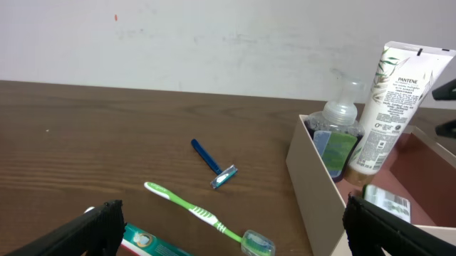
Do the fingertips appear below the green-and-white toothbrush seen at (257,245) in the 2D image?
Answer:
No.
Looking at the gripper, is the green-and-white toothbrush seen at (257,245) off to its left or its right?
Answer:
The answer is right.
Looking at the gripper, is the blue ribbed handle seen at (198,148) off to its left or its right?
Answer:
The answer is left.
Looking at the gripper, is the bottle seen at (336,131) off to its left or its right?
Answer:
The answer is right.
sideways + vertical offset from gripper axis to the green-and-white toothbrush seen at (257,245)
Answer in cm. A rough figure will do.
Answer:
Move the gripper 3 cm to the right and 14 cm down.
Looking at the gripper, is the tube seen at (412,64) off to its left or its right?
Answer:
The answer is right.
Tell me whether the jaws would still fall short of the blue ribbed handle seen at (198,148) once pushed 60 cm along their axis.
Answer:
No.
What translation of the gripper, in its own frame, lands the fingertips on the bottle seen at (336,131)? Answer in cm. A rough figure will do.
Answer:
Using the gripper's own axes, the move from the fingertips to the bottle seen at (336,131) is 14 cm to the right, 7 cm down and 20 cm forward.
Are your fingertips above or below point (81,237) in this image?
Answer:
The fingertips appear above point (81,237) in the image.
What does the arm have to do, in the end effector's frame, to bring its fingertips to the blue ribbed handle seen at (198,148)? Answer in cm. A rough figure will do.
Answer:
In the gripper frame, the offset from the fingertips to the blue ribbed handle seen at (198,148) is 5 cm to the left, 13 cm down and 26 cm forward.
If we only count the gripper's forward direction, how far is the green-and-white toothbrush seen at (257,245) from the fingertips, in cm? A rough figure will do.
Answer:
It's 9 cm.
